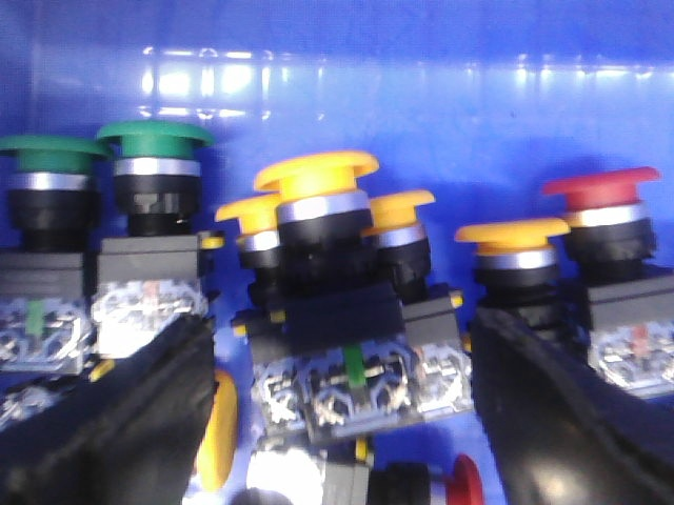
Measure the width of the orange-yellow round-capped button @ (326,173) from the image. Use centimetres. I'd estimate 1.2 cm.
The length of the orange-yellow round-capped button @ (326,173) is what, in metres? It's about 0.038 m long.
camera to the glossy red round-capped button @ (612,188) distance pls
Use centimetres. I'd estimate 17.5 cm.
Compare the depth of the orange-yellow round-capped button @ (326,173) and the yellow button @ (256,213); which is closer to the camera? The orange-yellow round-capped button is closest.
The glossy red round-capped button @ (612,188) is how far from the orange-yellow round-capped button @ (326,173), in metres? Roughly 0.099 m in a straight line.
